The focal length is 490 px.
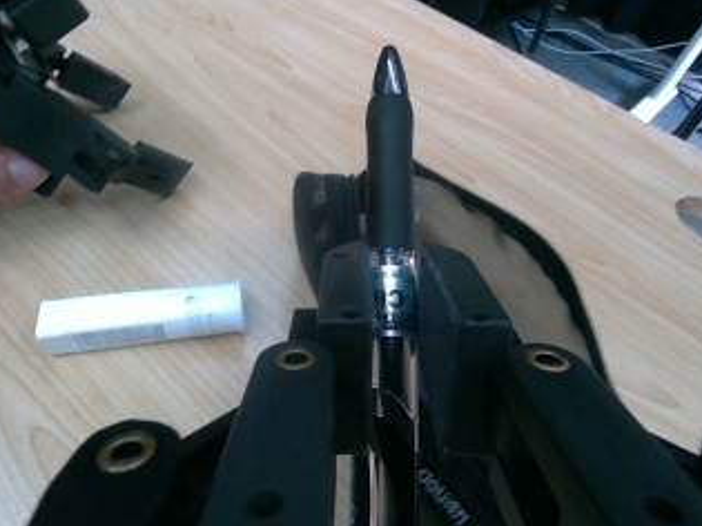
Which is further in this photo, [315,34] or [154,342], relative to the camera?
[315,34]

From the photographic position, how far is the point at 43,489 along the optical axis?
186 mm

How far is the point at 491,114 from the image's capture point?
0.392m

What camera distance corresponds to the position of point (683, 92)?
1.679 m

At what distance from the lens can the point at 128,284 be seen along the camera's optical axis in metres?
0.247

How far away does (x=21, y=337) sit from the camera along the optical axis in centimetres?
22.2

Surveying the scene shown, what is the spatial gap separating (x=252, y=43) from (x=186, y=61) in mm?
61

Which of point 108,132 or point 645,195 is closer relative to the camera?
point 108,132

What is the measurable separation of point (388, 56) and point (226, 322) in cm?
13.8

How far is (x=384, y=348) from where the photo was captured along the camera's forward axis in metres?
0.101

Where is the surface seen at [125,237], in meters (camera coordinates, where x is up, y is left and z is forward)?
(0.014, 0.124, 0.265)

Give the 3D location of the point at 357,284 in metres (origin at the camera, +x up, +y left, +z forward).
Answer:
(-0.004, -0.001, 0.089)

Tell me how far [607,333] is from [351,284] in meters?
0.237

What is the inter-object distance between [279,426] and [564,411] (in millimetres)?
36

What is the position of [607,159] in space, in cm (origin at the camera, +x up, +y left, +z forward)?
(8.0, -19.8, 37.6)

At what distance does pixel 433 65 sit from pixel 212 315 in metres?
0.315

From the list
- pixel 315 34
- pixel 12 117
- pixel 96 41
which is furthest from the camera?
pixel 315 34

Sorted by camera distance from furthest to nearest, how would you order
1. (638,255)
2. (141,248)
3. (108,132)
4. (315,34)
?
1. (315,34)
2. (638,255)
3. (141,248)
4. (108,132)

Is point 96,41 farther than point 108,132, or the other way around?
point 96,41

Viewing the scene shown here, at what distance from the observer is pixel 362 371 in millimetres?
79

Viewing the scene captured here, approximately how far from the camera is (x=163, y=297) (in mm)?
220

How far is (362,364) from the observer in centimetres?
7.9

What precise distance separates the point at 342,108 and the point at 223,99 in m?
0.088
